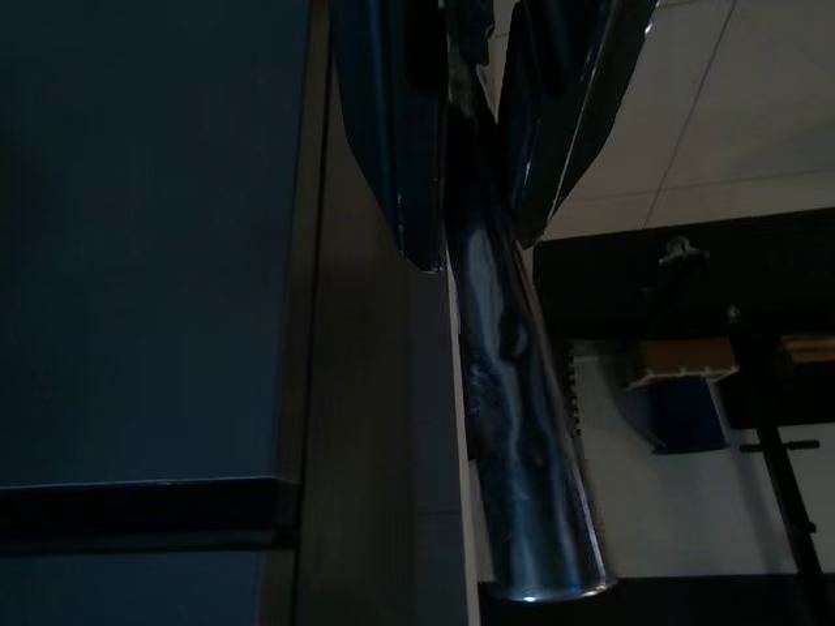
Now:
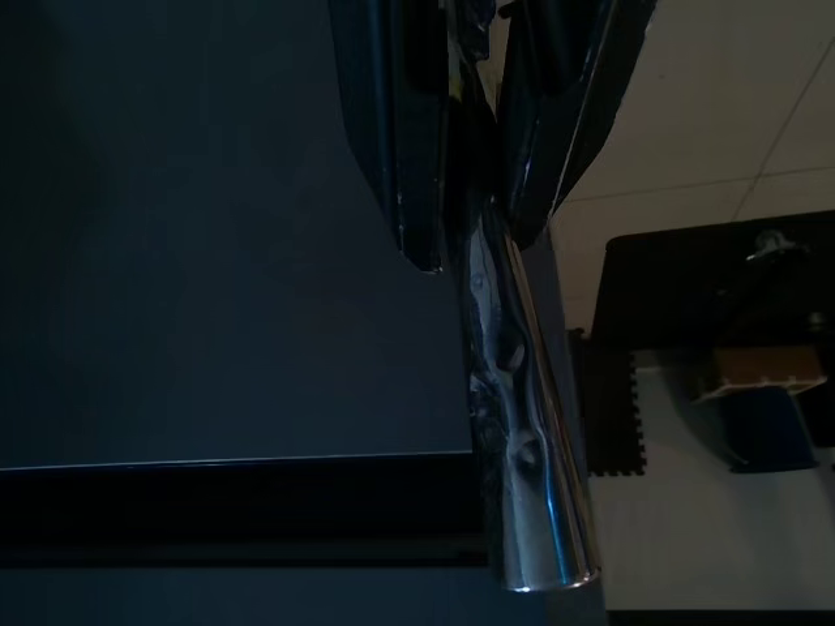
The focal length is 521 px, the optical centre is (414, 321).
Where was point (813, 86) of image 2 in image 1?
[696, 117]
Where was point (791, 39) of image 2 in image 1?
[671, 79]
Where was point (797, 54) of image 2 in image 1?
[678, 90]
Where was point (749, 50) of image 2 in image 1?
[636, 86]
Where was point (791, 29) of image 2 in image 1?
[669, 70]
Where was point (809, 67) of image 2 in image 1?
[690, 101]
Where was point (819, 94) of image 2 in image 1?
[703, 124]
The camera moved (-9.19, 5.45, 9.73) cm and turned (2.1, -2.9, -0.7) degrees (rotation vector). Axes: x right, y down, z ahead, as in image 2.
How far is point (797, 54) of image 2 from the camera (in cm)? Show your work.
Match in image 1: (678, 90)
Lens distortion: small
Corrected for the turn = (678, 90) rotated by (-2.1, 2.9, 0.7) degrees = (710, 110)
Parallax in x = 710 − 797 = -87 px
Pixels from centre = 710 − 414 = 296 px
Depth = (focal length × move right − pixels from centre × move ahead) / parallax = (521 × (-9.19) − 296 × 9.73) / (-87) = (-4787.99 − 2880.08) / (-87) = -7668.07 / (-87) = 88.1 cm
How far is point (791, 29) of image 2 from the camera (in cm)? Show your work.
Match in image 1: (669, 70)
Lens distortion: small
Corrected for the turn = (669, 70) rotated by (-2.1, 2.9, 0.7) degrees = (701, 90)
Parallax in x = 701 − 791 = -90 px
Pixels from centre = 701 − 414 = 287 px
Depth = (focal length × move right − pixels from centre × move ahead) / parallax = (521 × (-9.19) − 287 × 9.73) / (-90) = (-4787.99 − 2792.51) / (-90) = -7580.5 / (-90) = 84.2 cm
